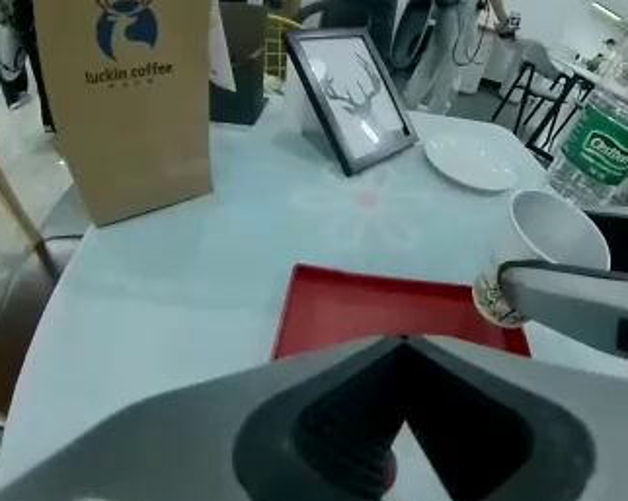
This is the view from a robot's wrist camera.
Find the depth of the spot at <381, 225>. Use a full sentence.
From where the picture was taken, the spot at <381, 225> is about 30.4 cm away.
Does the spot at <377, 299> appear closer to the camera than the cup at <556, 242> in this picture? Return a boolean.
false
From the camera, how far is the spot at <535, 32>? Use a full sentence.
Along the camera's viewing axis, the spot at <535, 32> is 202.7 cm out.
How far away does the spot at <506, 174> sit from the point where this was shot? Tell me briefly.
The camera depth at the spot at <506, 174> is 36.6 cm.
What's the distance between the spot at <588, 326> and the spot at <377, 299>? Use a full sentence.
distance from the spot at <588, 326> to the spot at <377, 299> is roughly 16.3 cm
